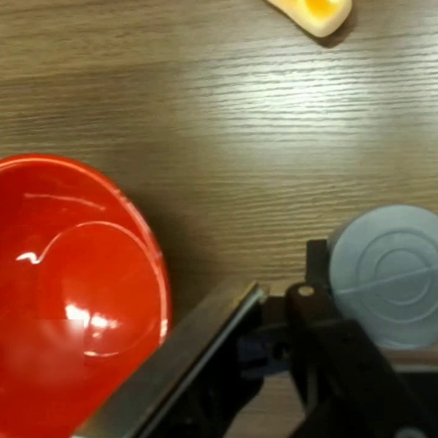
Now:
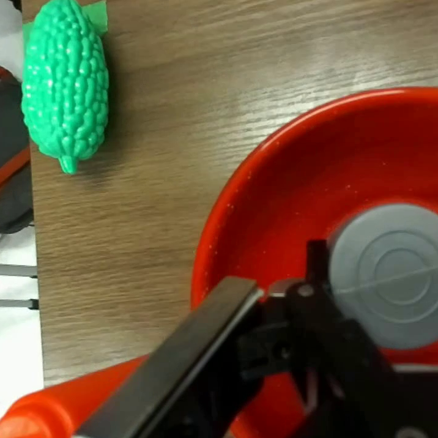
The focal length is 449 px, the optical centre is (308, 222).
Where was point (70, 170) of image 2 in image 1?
out of view
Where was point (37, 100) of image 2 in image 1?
out of view
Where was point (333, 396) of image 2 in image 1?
on the gripper
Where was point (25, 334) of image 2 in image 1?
out of view
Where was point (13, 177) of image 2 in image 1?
out of view
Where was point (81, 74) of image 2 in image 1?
out of view
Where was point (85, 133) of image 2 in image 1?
out of view
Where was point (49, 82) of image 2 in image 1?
out of view
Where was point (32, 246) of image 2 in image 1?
out of view
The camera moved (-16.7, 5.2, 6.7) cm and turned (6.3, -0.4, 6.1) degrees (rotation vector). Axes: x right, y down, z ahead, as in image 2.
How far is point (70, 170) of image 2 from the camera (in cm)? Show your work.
In image 1: out of view, so can't triangulate
Depth ~ 23.3 cm
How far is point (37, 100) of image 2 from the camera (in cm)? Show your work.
In image 1: out of view, so can't triangulate
Depth ~ 22.1 cm
